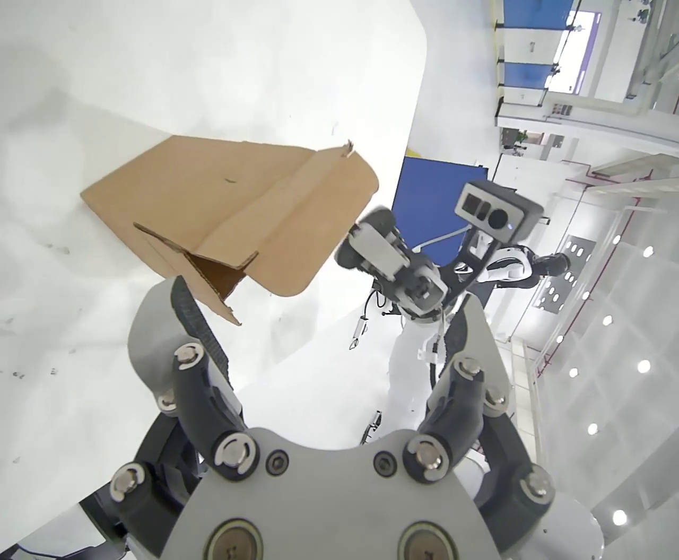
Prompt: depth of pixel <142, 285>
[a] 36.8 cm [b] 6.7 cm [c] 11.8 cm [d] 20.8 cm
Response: [d] 20.8 cm

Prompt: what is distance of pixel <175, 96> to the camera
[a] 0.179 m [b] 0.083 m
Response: [a] 0.179 m

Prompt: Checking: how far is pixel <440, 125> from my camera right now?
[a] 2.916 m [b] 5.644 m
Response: [a] 2.916 m

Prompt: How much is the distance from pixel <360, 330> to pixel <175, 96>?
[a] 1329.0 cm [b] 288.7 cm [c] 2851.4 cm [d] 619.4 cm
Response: [b] 288.7 cm

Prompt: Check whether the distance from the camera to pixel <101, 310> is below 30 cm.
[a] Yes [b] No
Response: [a] Yes

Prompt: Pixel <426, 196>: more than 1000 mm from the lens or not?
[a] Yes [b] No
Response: [a] Yes

